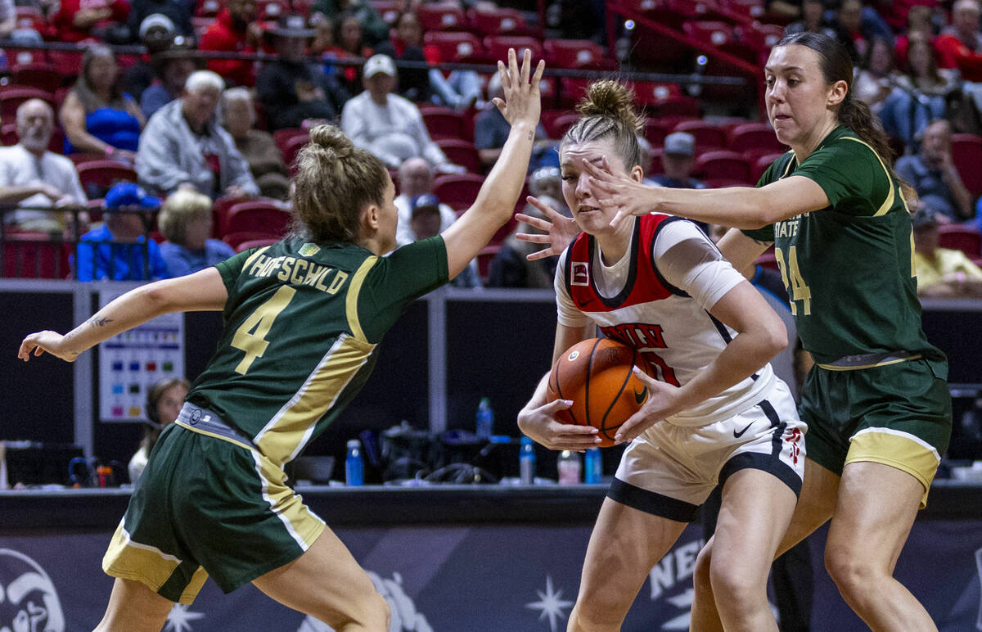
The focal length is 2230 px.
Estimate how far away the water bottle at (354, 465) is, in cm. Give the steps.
Edge pixels: (354, 439), (354, 486)
Actual span ≈ 24.5 cm
Apparent span = 486 − 439 = 47 px
Distance = focal length × actual span ÷ apparent span = 2230 × 24.5 ÷ 47 = 1162.4 cm
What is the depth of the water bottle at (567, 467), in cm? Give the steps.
Edge pixels: (568, 450), (568, 485)
Actual span ≈ 18.0 cm
Apparent span = 485 − 450 = 35 px
Distance = focal length × actual span ÷ apparent span = 2230 × 18.0 ÷ 35 = 1146.9 cm
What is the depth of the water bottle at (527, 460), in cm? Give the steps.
Edge pixels: (527, 436), (527, 484)
Actual span ≈ 24.9 cm
Apparent span = 484 − 436 = 48 px
Distance = focal length × actual span ÷ apparent span = 2230 × 24.9 ÷ 48 = 1156.8 cm
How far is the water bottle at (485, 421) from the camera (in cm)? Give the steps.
Edge pixels: (485, 397), (484, 439)
Actual span ≈ 23.8 cm
Apparent span = √((485 − 484)² + (439 − 397)²) = 42 px
Distance = focal length × actual span ÷ apparent span = 2230 × 23.8 ÷ 42 = 1263.7 cm
